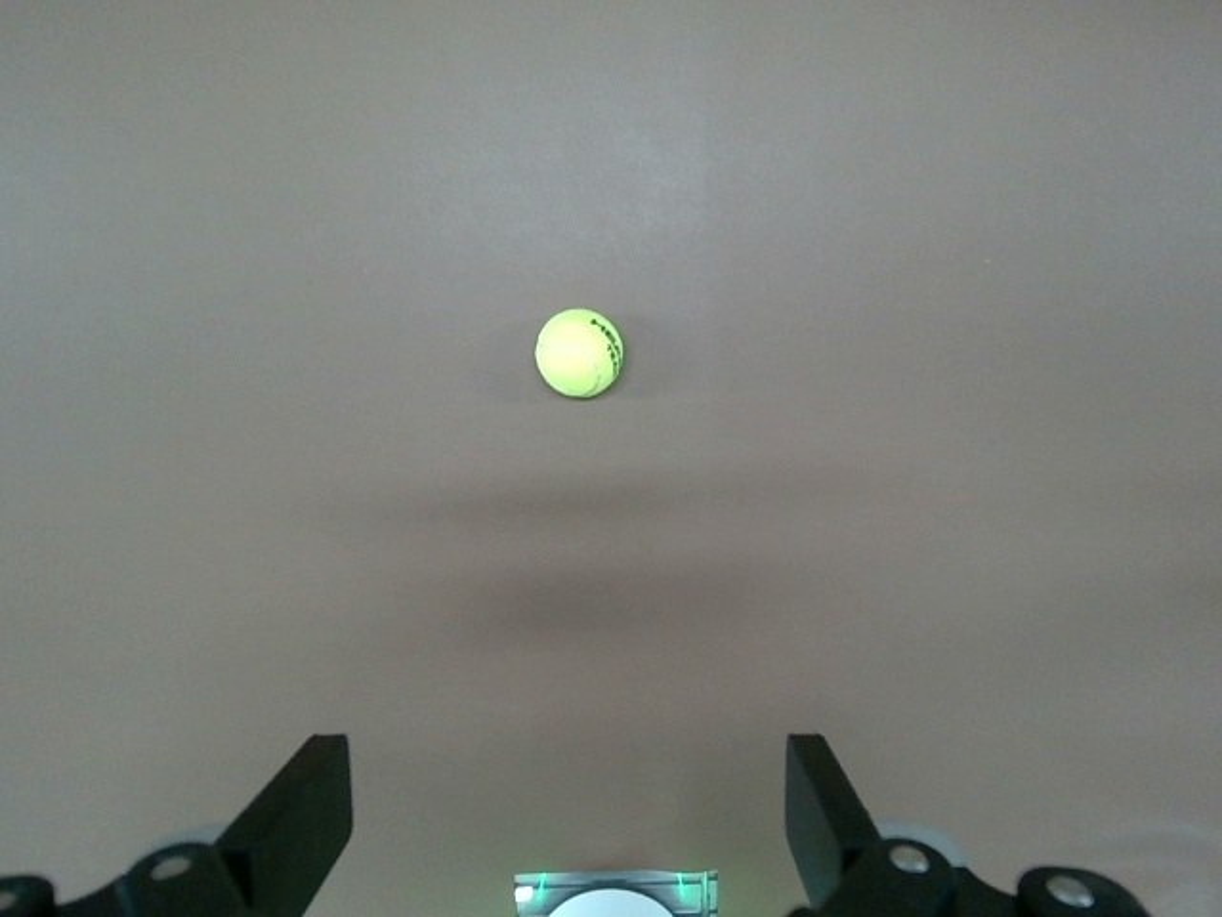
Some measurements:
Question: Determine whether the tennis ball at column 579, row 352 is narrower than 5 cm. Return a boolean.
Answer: False

